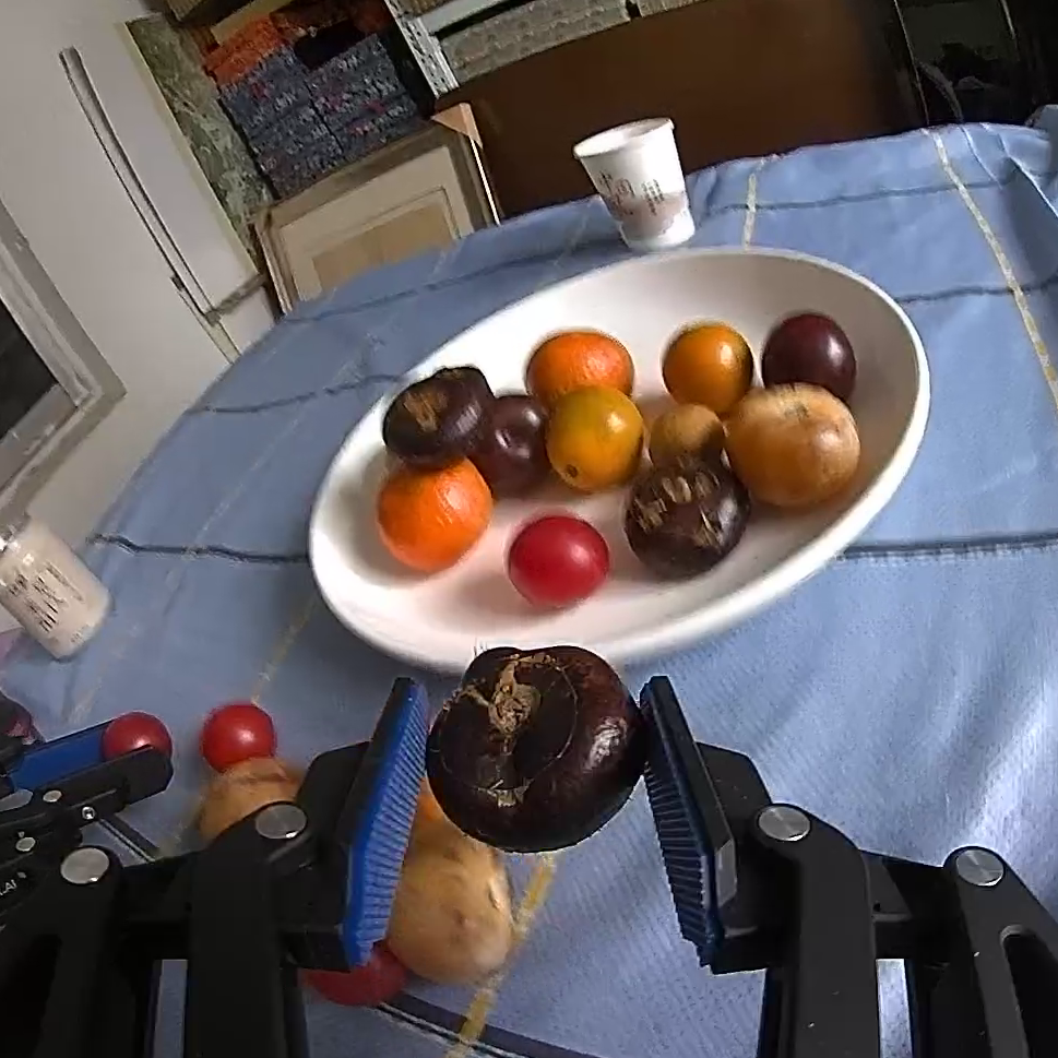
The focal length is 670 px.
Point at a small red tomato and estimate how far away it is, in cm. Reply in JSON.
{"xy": [558, 557], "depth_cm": 20.8}
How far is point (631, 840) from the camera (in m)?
0.165
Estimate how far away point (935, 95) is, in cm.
82.6
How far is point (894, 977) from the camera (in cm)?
10.9
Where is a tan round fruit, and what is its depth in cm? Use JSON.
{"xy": [788, 439], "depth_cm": 19.5}
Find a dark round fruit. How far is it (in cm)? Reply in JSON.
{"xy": [539, 739], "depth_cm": 11.0}
